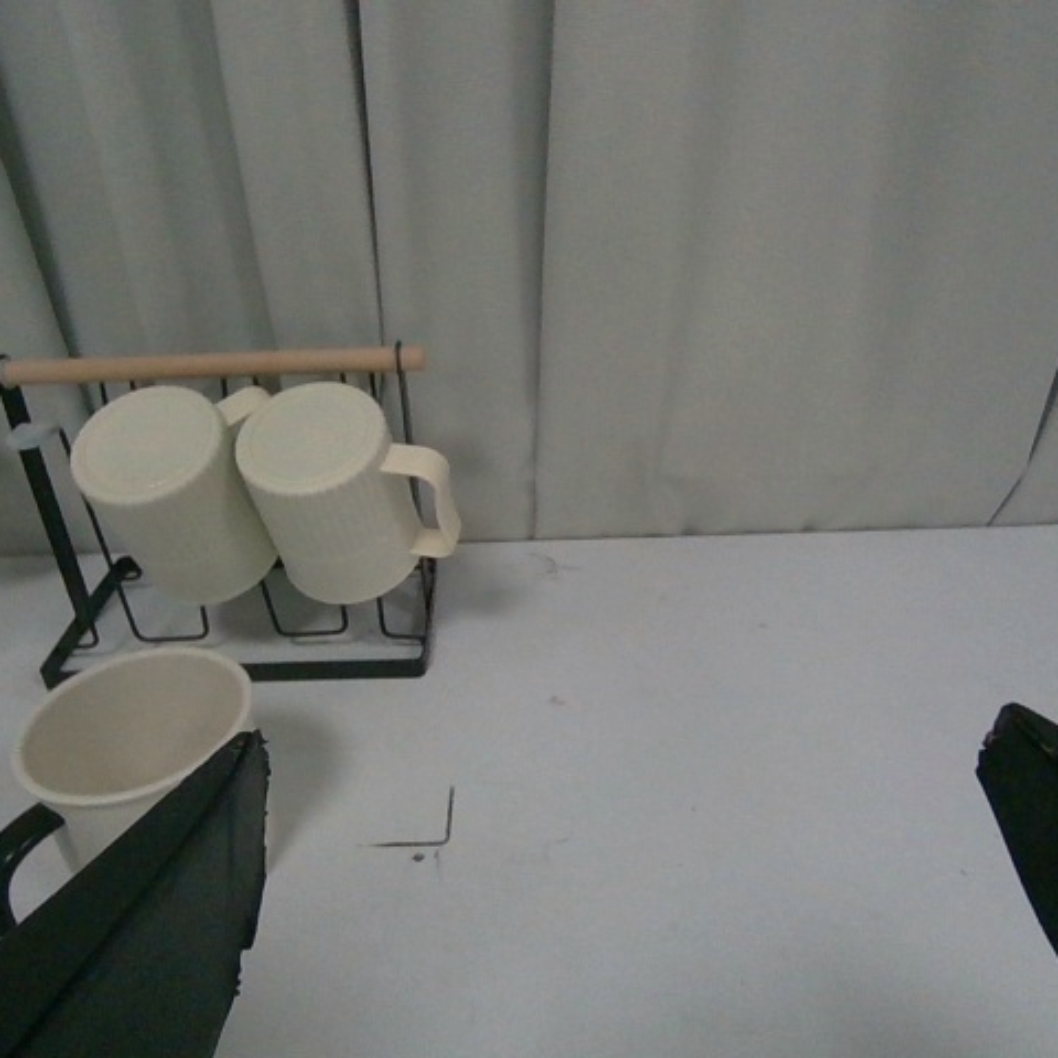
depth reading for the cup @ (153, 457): 0.418m
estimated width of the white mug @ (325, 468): 0.089m
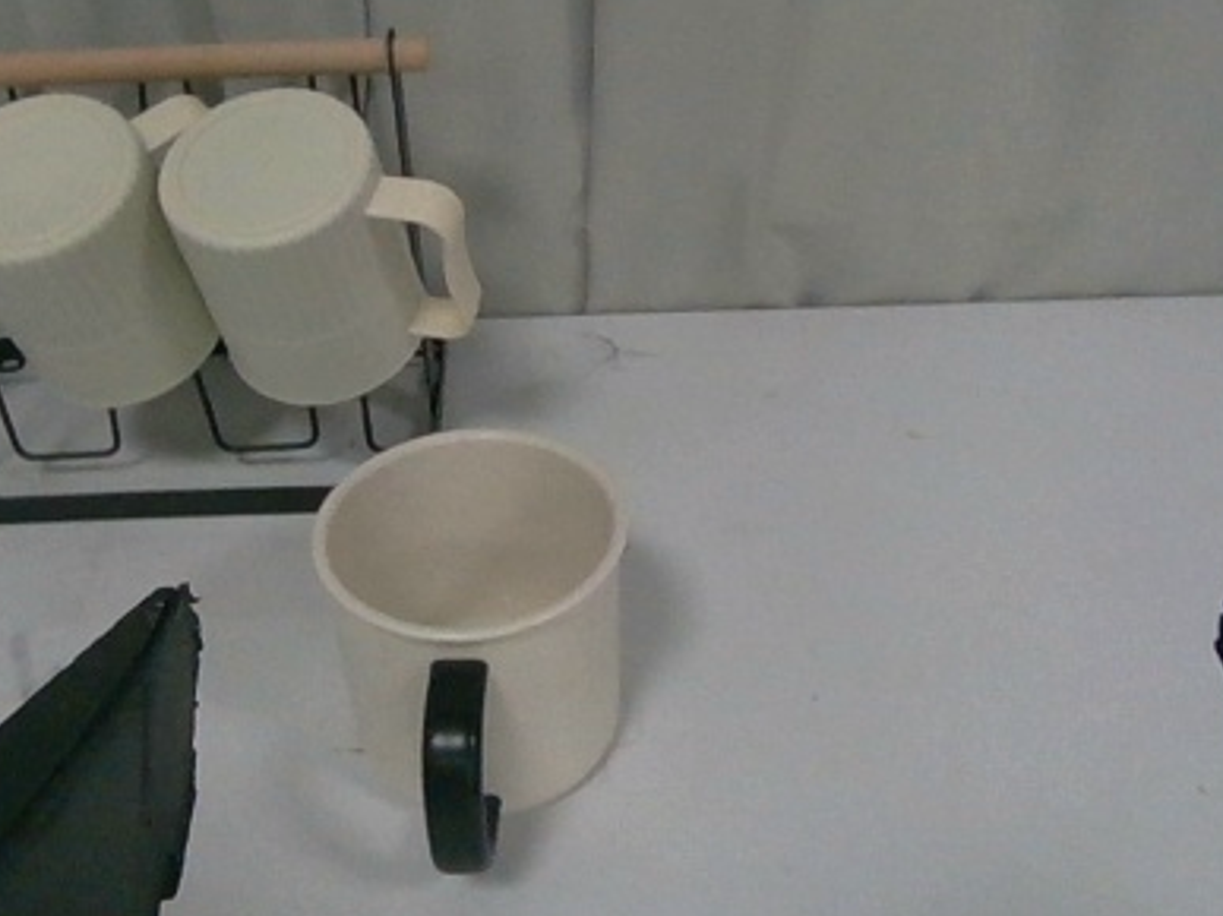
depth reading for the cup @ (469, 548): 0.440m
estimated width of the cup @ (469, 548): 0.082m
